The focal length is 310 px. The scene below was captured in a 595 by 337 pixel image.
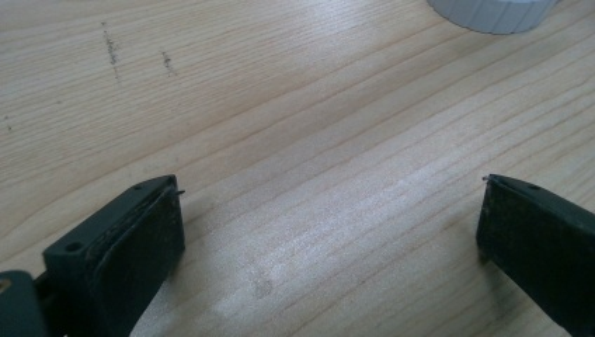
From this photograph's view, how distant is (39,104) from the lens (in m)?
0.12

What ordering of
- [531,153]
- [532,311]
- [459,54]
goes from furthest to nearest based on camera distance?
[459,54]
[531,153]
[532,311]

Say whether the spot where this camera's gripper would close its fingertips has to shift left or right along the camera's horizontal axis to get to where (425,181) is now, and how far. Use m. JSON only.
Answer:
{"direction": "right", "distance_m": 0.035}

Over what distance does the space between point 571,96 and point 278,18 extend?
12.7 centimetres

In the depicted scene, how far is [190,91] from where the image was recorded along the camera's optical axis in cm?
12.3

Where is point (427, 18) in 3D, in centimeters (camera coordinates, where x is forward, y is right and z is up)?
(14.2, 6.1, 7.0)

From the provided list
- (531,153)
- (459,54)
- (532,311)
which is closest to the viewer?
(532,311)

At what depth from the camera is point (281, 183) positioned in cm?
10.5

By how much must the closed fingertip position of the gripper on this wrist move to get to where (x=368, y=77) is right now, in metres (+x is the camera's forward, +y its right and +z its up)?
(0.013, 0.020, 0.045)

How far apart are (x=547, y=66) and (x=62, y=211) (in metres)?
0.20

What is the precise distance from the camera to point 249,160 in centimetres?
10.9

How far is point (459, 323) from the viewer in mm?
85

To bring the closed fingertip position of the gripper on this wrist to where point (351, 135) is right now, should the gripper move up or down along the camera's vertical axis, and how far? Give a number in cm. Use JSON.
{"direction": "up", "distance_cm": 2.0}

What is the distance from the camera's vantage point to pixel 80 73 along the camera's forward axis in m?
0.13

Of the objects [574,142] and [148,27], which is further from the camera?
[148,27]

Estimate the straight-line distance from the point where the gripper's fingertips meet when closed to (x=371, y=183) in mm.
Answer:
18

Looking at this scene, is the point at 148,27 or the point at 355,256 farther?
the point at 148,27

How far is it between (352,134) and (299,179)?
2.7 cm

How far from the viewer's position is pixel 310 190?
104 mm

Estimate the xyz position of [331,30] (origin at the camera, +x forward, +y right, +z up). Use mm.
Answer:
(139, 16, 63)

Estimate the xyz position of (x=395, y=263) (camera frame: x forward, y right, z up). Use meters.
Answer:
(0.093, 0.030, -0.029)

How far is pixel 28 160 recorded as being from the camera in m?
0.11

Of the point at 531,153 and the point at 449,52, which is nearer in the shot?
the point at 531,153

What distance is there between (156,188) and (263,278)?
4.0 cm

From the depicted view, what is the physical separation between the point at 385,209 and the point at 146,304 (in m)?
0.07

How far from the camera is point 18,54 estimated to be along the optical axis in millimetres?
133

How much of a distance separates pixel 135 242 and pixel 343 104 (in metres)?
0.09
